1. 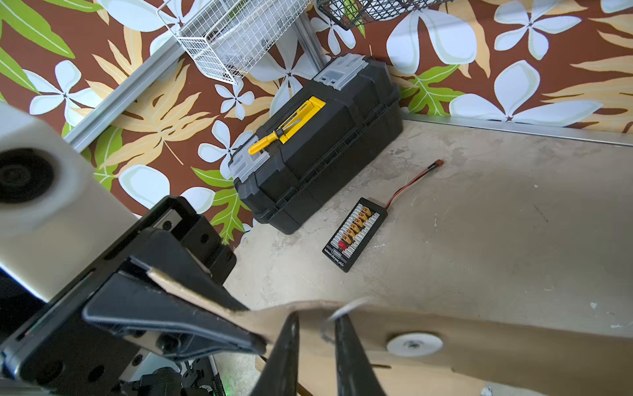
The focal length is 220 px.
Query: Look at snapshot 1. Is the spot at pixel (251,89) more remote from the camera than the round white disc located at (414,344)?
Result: yes
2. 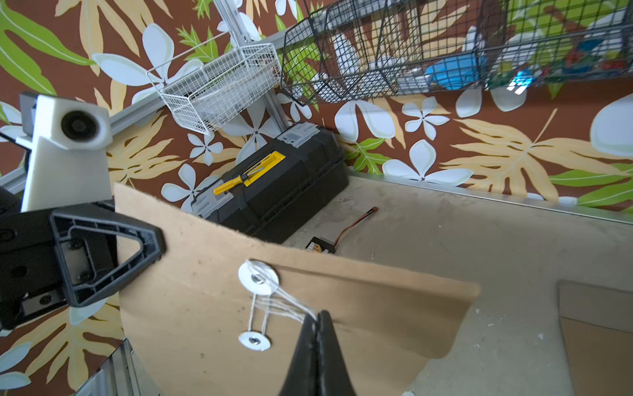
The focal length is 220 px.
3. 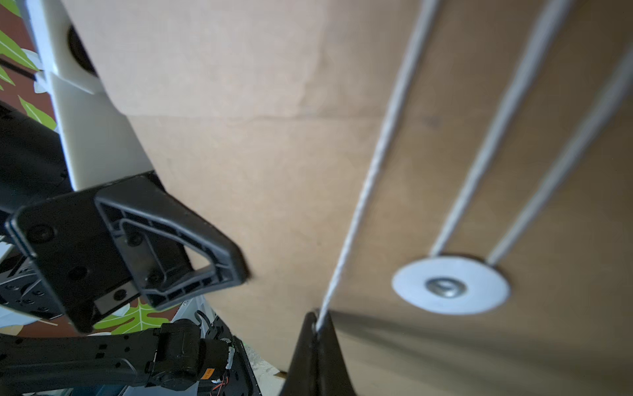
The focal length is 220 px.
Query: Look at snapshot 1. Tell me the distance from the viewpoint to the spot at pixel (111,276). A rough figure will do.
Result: about 108mm
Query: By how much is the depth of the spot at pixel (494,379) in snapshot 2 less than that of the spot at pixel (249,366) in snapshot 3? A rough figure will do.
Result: 127mm
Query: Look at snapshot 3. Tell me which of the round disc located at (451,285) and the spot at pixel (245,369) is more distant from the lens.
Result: the spot at pixel (245,369)
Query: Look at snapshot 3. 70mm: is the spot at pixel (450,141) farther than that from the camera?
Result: no
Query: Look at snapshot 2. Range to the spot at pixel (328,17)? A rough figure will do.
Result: about 440mm
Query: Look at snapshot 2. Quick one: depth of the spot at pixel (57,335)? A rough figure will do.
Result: about 492mm
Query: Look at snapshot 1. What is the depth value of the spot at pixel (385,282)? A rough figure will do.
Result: about 390mm
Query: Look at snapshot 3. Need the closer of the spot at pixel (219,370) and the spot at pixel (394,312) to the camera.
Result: the spot at pixel (394,312)
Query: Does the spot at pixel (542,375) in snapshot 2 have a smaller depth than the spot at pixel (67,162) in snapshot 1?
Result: no
